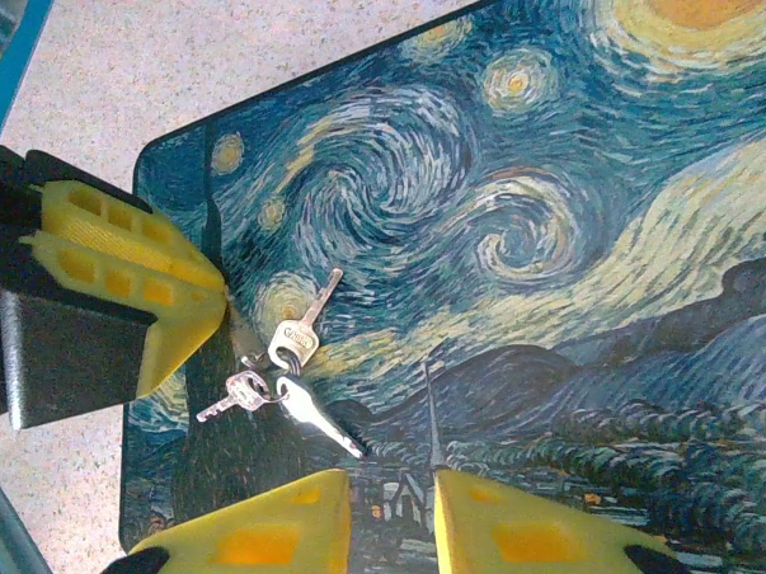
Before grasping the key at (294, 335), does the gripper need to go left? Yes or no? Answer: Yes
Is the key at (294, 335) still farther away than 0.13 meters along the line the tool tip is pointing? Yes or no? Answer: No
